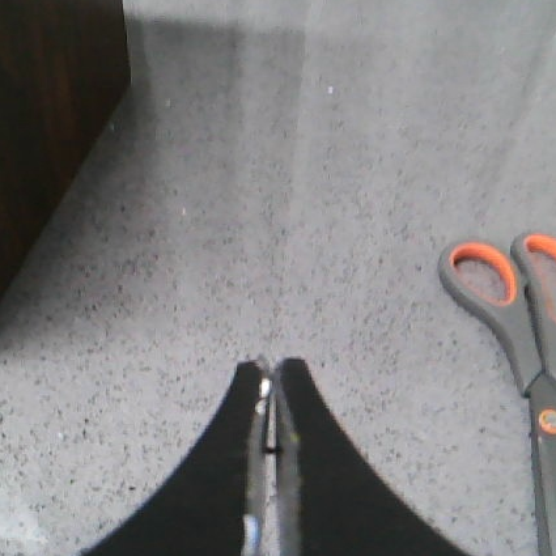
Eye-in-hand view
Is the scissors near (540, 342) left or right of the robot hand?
right
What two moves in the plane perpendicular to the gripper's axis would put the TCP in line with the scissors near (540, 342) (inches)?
right 5.1, down 3.4
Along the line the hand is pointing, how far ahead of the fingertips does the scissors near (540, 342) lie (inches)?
6.6
